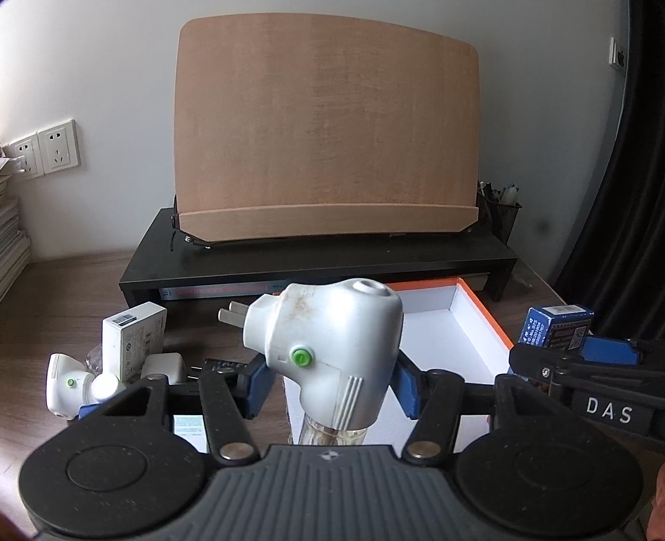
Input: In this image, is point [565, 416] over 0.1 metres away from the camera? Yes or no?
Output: no
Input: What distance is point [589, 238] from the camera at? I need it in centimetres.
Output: roughly 60.2 centimetres
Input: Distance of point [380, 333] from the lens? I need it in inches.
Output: roughly 4.5 inches
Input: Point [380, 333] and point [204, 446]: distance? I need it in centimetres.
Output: roughly 18.0 centimetres
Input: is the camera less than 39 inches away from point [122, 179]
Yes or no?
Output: yes
